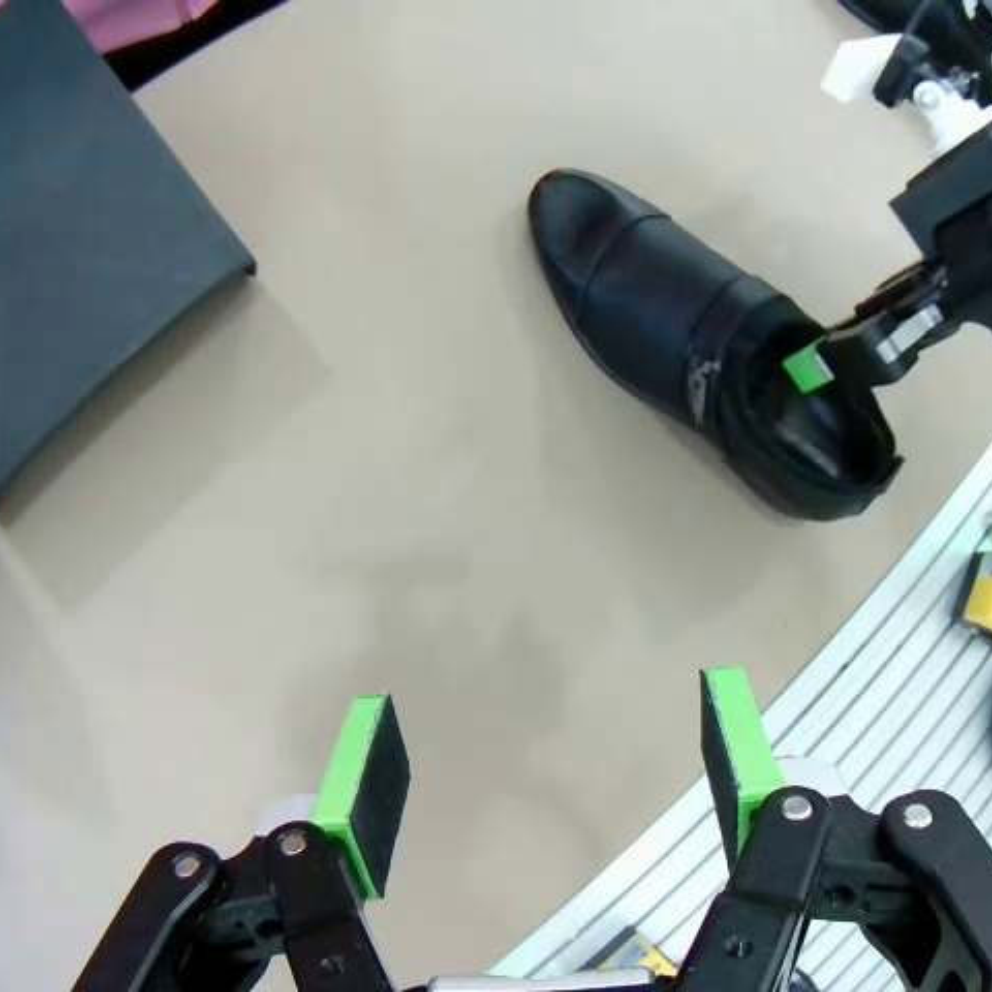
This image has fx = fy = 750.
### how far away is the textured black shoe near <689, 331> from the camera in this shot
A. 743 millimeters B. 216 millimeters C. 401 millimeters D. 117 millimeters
C. 401 millimeters

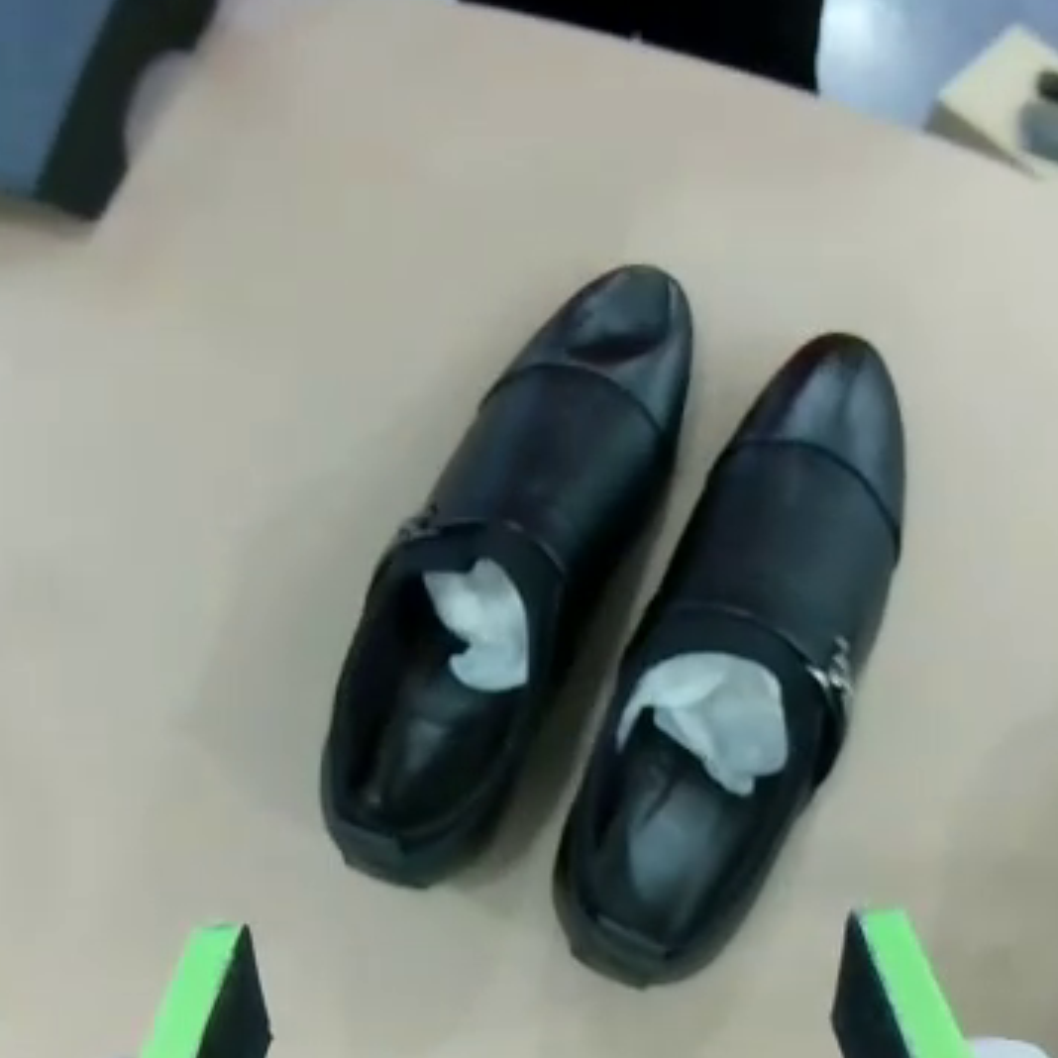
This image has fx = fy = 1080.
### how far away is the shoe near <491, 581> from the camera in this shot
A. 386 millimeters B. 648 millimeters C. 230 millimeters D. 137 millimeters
A. 386 millimeters

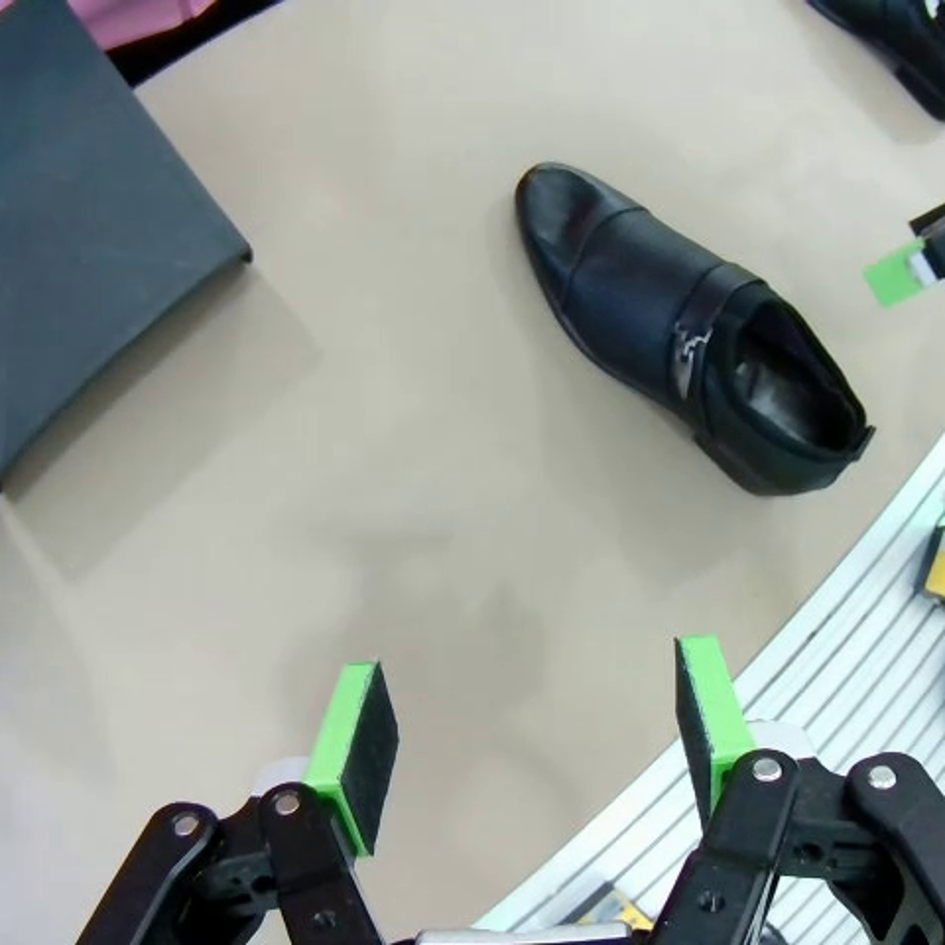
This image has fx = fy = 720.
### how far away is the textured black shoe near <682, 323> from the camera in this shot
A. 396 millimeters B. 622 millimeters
A. 396 millimeters

